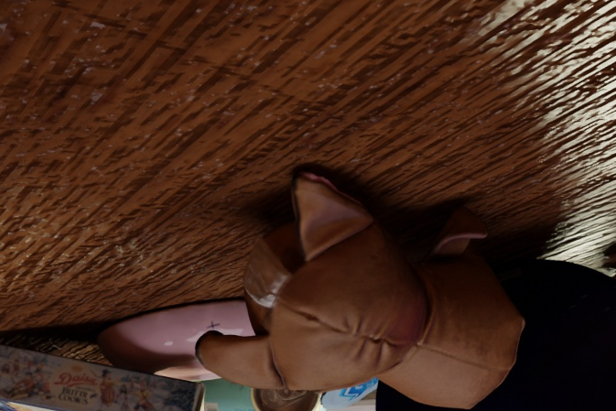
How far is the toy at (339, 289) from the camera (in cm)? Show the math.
Edges: (251, 251), (503, 380)
Actual span ~ 16.4 cm
Apparent span = sqrt((503 - 251)**2 + (380 - 251)**2) = 283 px
Focal length ~ 840 px
Depth = focal length * actual span / apparent span = 840 * 16.4 / 283 = 48.7 cm
